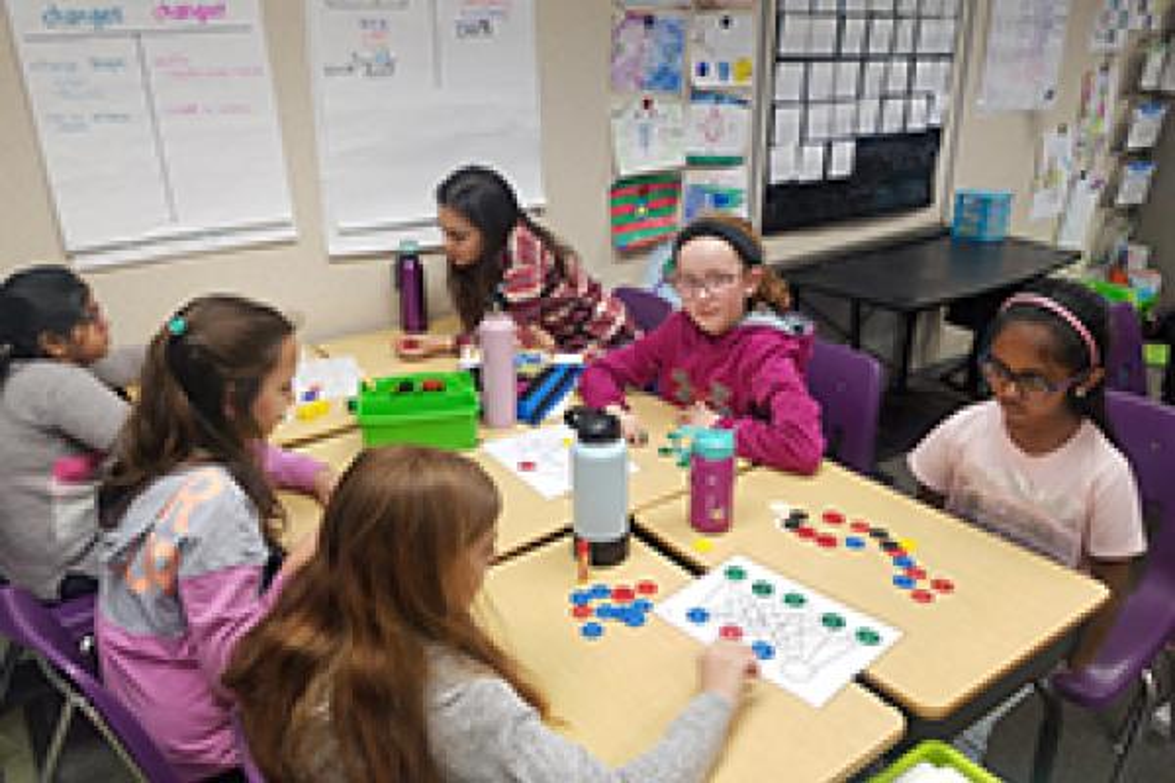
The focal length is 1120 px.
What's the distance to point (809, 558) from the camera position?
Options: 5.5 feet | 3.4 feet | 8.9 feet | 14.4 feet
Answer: 5.5 feet
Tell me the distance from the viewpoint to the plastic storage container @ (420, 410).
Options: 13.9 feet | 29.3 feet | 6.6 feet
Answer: 6.6 feet
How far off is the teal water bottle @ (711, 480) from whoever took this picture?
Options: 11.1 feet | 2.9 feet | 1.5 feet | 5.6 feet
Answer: 5.6 feet
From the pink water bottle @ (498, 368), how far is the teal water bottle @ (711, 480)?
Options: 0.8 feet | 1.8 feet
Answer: 1.8 feet
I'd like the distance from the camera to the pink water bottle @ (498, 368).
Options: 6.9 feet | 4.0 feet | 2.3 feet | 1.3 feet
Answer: 6.9 feet
